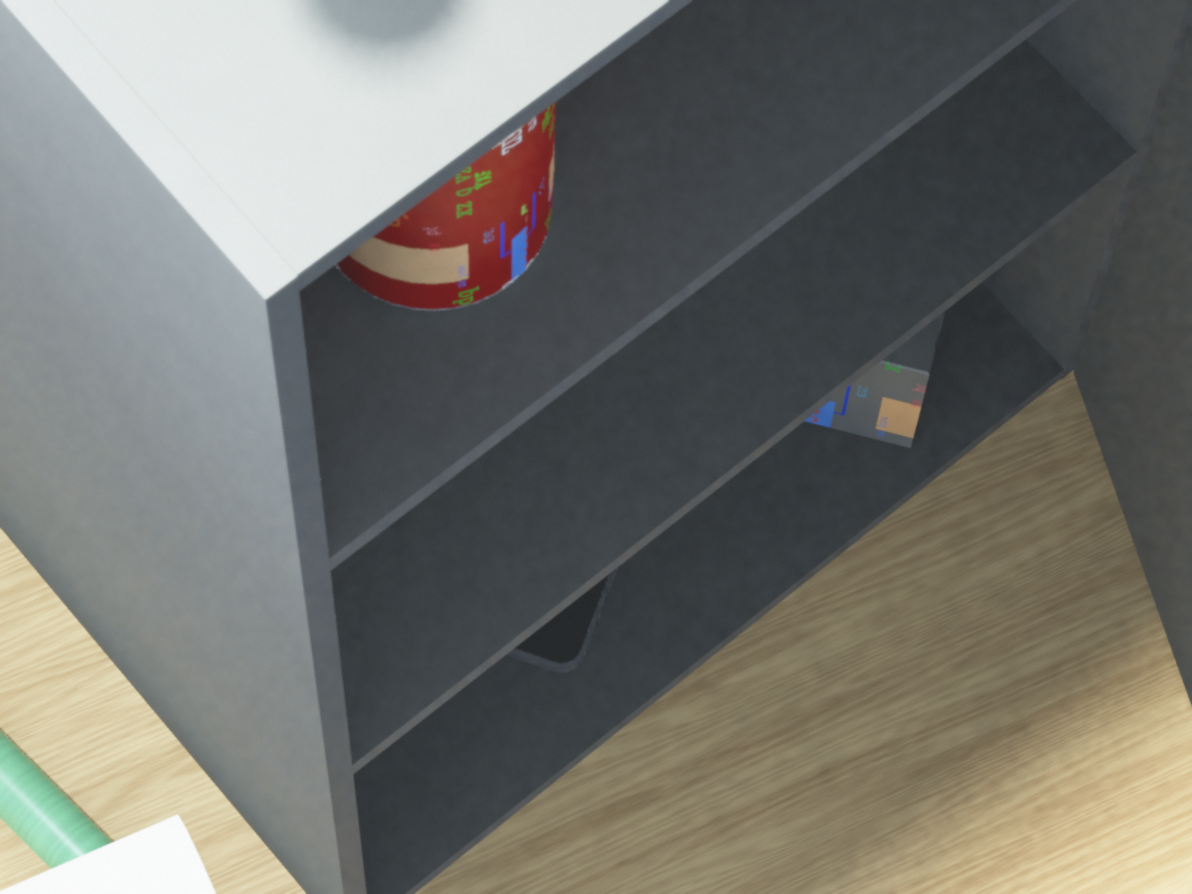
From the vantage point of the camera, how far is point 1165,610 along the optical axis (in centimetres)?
162.0

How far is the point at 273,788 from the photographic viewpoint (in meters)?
1.481

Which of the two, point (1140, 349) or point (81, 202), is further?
point (1140, 349)

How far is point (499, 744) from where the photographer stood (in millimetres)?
1597

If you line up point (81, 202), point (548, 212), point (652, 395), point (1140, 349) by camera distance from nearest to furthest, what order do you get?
point (81, 202)
point (548, 212)
point (652, 395)
point (1140, 349)

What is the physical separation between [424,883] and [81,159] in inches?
22.65

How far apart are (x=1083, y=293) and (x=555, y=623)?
250 millimetres

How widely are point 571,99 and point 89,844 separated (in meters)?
0.452

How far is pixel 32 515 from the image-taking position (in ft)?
5.065

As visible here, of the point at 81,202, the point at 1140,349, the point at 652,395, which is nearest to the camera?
the point at 81,202

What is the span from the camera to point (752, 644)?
1.627 meters

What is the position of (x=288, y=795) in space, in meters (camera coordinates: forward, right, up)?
(1.463, -0.113, -0.128)

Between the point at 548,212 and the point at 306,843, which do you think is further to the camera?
the point at 306,843

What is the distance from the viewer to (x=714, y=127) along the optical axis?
1247mm

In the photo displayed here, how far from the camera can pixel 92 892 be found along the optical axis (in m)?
1.154

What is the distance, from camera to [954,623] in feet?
5.354

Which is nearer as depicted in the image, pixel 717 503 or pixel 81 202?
pixel 81 202

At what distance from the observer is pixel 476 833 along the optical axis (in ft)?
5.194

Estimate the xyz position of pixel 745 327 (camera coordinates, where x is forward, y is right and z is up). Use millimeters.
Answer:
(1445, 54, 43)

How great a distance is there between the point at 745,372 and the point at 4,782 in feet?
1.161

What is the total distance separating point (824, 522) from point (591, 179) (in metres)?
0.424

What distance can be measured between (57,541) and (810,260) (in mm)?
315

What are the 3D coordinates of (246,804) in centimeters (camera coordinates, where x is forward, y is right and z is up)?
(156.2, -13.7, -14.0)
